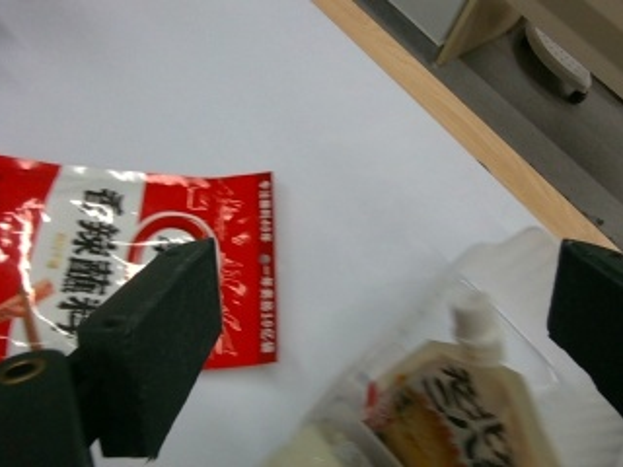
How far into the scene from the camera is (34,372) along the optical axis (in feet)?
0.20

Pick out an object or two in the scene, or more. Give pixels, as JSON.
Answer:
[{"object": "spouted pouch", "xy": [458, 409]}]

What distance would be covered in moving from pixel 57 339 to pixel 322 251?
0.19m

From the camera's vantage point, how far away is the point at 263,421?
0.917 feet

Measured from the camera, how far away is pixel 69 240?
30.0 centimetres

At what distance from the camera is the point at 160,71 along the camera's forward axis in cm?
41.1

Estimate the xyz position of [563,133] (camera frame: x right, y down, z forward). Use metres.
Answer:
(0.966, -0.385, 1.533)

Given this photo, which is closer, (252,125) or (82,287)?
(82,287)

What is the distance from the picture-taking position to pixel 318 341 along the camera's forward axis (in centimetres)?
31.4

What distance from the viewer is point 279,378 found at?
0.29 metres

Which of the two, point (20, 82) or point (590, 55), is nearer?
point (20, 82)

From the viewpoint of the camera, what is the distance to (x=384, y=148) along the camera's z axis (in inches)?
16.79

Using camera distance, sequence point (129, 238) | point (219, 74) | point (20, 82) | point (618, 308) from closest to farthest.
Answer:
point (618, 308)
point (129, 238)
point (20, 82)
point (219, 74)

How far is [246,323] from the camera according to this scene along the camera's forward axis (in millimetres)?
297

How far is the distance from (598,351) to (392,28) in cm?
173.9

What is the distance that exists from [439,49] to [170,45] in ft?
4.40

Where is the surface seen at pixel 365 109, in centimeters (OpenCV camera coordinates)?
(5.8, -13.3, 44.9)

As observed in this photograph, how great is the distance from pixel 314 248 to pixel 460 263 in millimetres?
122
